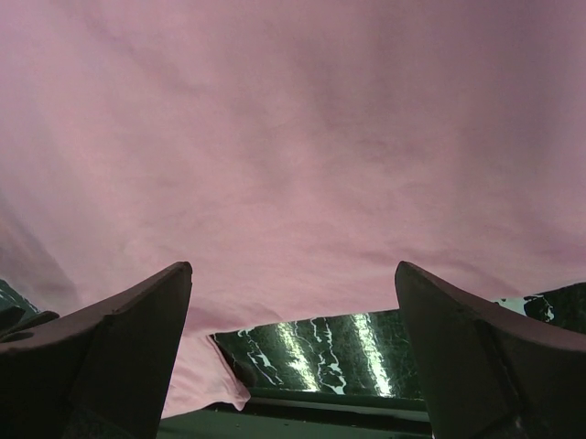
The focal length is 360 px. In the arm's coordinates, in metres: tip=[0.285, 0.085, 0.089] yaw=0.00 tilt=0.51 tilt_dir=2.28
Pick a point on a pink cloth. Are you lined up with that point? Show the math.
Pink cloth: pixel (291, 146)
Spot straight below the gripper: (338, 197)
Offset right in the picture ≈ -0.028 m
Offset up in the picture ≈ 0.028 m
Picture right, in the arm's axes = (cos(yaw), sin(yaw)) = (cos(0.00), sin(0.00)) = (1.000, 0.000)
Picture up, in the arm's axes = (-sin(yaw), cos(yaw)) = (0.000, 1.000)
Move = offset right × picture right + offset up × picture up = -0.028 × (1.000, 0.000) + 0.028 × (0.000, 1.000) = (-0.028, 0.028) m
Goal = tip + move = (0.285, 0.085) + (-0.028, 0.028) = (0.257, 0.113) m
Length of the move = √((-0.028)² + 0.028²) = 0.040 m
Lined up (within 0.02 m)? 0.040 ≥ 0.02, so no
